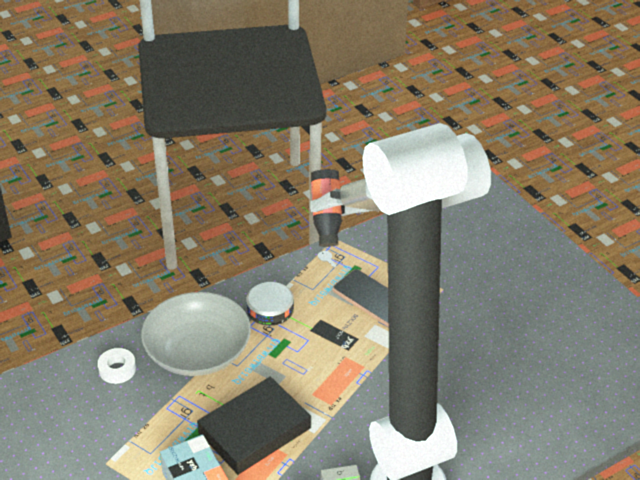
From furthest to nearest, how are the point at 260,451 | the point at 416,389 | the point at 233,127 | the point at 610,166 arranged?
the point at 610,166 > the point at 233,127 > the point at 260,451 > the point at 416,389

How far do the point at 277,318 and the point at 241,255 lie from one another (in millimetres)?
1052

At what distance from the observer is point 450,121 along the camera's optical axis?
3591 mm

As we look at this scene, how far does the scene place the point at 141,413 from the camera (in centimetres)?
197.4

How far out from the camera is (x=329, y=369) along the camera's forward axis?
2.05 m

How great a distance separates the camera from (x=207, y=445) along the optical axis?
1.85 m

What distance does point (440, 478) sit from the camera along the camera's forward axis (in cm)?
183.9

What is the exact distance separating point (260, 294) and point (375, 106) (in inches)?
63.78

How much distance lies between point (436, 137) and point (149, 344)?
0.80 metres

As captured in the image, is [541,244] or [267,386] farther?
[541,244]

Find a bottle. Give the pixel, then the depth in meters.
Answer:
(327, 216), 1.798 meters

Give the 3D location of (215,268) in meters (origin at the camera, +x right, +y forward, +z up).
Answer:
(-0.274, 3.110, -0.075)

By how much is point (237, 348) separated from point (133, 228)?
4.071 ft

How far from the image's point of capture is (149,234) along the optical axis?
126.20 inches

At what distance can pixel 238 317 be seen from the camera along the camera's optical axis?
6.860 ft

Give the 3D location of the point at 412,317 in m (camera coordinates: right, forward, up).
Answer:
(0.123, 1.578, -0.103)

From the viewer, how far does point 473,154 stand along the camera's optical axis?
1.62 m

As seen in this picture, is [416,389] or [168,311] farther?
[168,311]
